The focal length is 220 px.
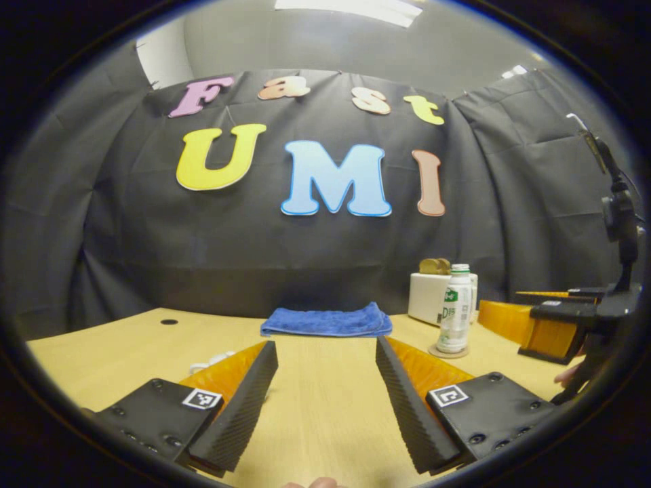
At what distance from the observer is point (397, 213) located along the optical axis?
77.5cm

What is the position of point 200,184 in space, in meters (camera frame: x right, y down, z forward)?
(-0.460, -0.254, 0.678)

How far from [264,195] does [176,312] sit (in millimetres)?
601

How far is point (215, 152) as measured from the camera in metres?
0.705

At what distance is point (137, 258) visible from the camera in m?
0.600

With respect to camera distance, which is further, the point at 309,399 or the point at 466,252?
the point at 466,252

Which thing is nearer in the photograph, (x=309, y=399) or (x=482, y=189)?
(x=309, y=399)

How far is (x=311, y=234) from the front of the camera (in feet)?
2.362

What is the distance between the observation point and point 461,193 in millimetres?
833

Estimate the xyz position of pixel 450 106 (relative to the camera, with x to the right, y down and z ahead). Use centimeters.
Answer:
(78.4, -98.8, 91.4)

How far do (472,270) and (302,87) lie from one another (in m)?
1.276

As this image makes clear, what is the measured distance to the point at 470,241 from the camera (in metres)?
0.800

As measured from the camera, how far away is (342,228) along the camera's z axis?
2.420ft

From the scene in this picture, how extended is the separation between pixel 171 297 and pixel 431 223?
1.071 m

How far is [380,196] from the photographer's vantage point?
2.531ft

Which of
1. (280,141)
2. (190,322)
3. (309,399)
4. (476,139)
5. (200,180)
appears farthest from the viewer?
(476,139)

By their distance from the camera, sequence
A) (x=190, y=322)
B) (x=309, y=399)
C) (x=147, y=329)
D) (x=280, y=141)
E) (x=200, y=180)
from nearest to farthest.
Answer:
(x=309, y=399)
(x=147, y=329)
(x=190, y=322)
(x=200, y=180)
(x=280, y=141)

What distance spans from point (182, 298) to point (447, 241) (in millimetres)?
1077

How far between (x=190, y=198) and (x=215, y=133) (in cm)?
34.2

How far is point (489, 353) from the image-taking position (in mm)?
312

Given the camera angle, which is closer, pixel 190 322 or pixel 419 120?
pixel 190 322

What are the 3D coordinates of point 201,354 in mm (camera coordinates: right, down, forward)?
(-267, 268, 354)

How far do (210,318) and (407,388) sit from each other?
742mm
